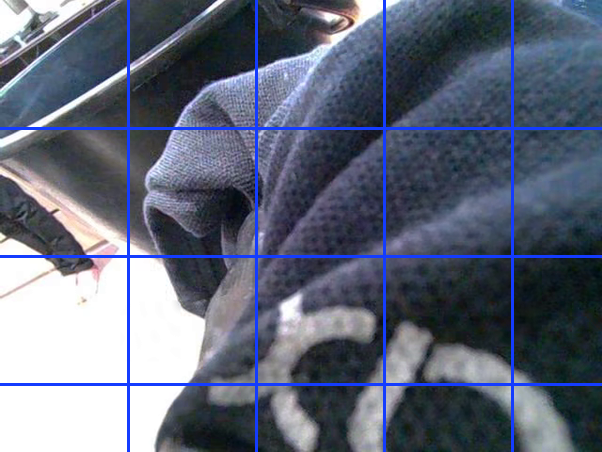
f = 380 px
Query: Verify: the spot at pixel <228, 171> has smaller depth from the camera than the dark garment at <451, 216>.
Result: no
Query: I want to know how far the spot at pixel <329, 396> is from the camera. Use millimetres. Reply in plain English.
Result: The spot at pixel <329, 396> sits about 68 mm away.
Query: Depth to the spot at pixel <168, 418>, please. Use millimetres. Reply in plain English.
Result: Estimated at 72 mm.
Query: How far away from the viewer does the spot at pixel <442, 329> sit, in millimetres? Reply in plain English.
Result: Maybe 66 mm.
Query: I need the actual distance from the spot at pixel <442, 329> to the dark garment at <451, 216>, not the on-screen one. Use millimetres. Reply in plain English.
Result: I get 20 mm.
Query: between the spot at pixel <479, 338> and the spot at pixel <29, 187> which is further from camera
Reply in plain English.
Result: The spot at pixel <29, 187> sits farther back.
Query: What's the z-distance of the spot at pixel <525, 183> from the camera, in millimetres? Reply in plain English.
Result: Its depth is about 69 mm.
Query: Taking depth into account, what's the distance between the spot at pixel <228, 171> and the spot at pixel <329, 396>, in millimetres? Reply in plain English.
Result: Looks like 55 mm.
